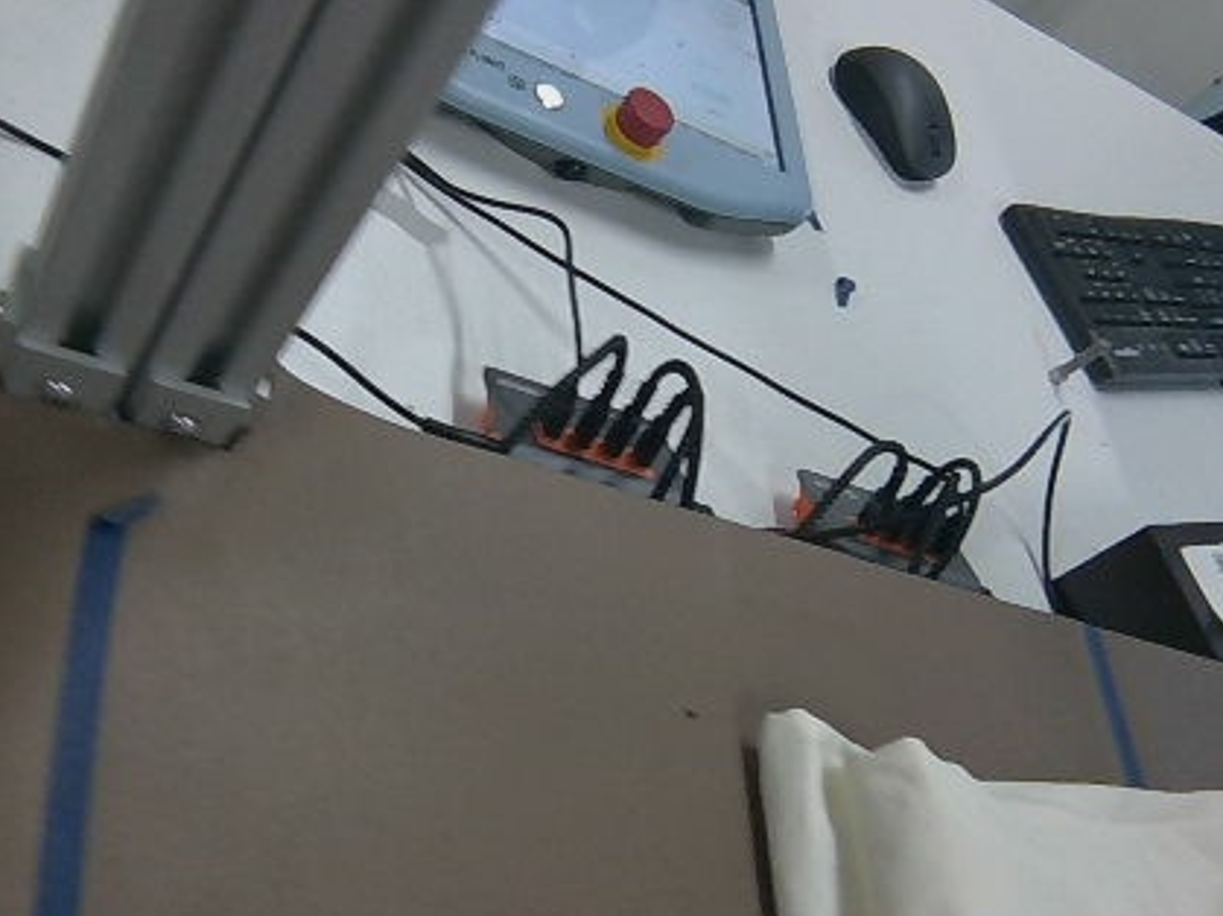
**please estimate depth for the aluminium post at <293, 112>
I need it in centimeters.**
about 29.0 centimeters

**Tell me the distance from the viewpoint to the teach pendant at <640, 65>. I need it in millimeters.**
about 742 millimeters

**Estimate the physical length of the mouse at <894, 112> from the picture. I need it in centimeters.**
about 10.5 centimeters

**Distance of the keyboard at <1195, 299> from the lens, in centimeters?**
about 101.4 centimeters

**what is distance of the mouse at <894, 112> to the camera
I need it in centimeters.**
about 90.4 centimeters

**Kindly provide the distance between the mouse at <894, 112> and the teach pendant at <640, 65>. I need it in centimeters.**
about 24.2 centimeters

